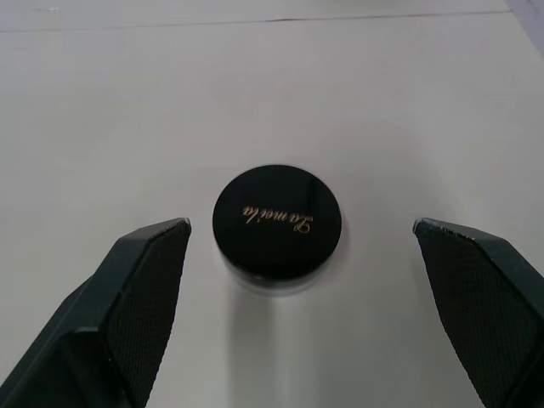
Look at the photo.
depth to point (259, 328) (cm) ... 13.8
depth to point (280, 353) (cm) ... 13.3
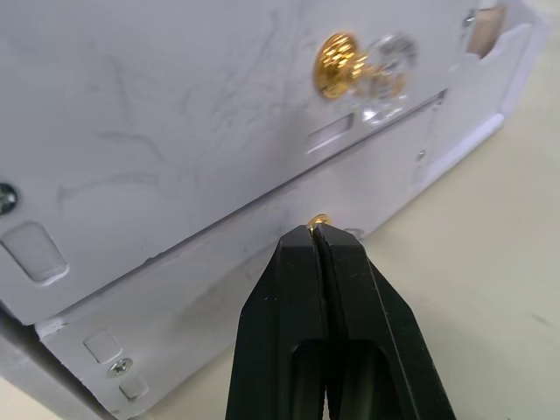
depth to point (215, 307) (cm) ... 9.8
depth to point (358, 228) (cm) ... 13.8
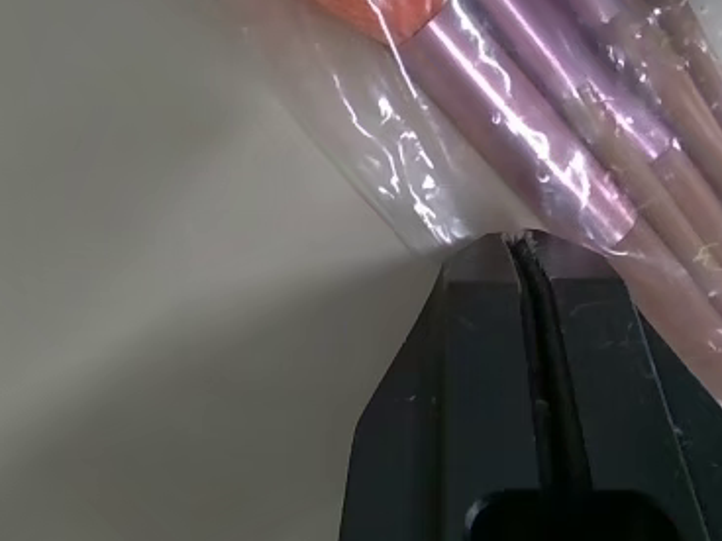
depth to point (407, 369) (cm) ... 7.4
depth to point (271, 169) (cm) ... 9.1
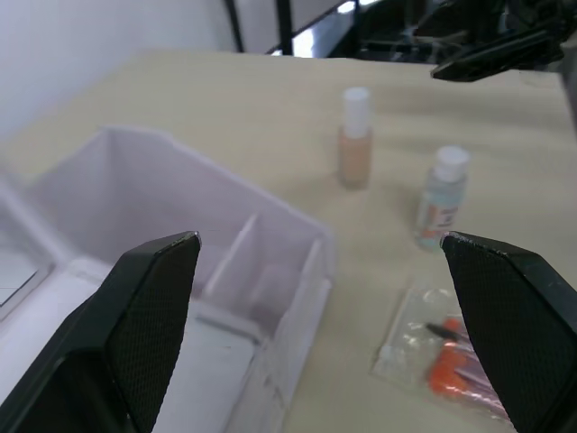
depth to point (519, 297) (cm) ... 6.8
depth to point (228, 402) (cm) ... 14.3
